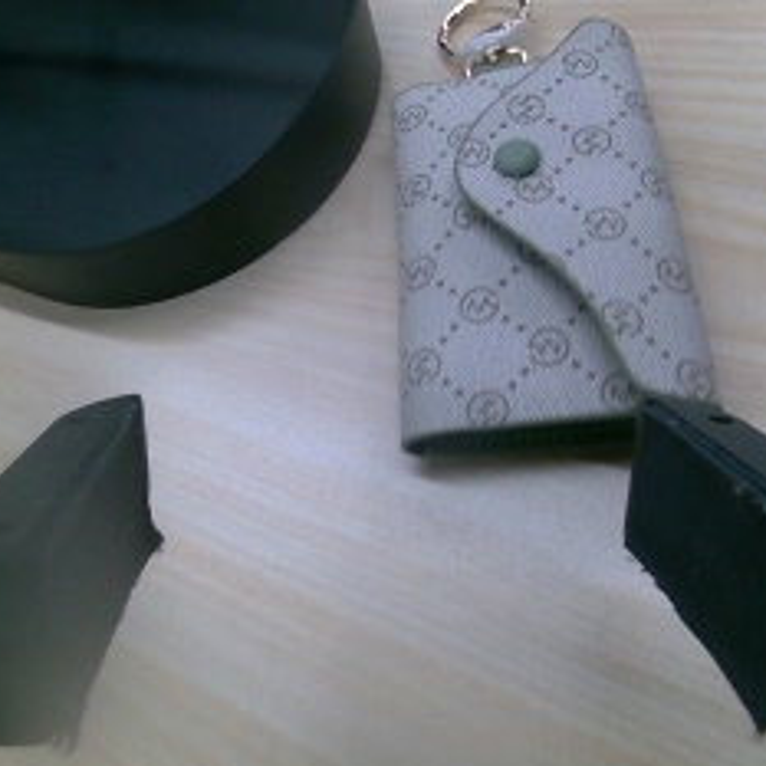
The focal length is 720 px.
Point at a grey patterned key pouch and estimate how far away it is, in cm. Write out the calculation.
Position in the image: (553, 330)
Edges: (403, 275), (672, 211)
Apparent size = √((672 − 403)² + (275 − 211)²) = 277 px
Physical size ≈ 6.0 cm
Distance from the camera = focal length × physical size ÷ apparent size = 720 × 6.0 ÷ 277 = 15.6 cm
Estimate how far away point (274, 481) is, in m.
0.177
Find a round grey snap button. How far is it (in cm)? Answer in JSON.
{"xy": [514, 156], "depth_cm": 16.2}
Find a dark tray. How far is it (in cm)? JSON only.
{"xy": [90, 146], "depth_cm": 24.7}
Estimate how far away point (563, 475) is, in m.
0.158
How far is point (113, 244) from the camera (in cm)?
18.7
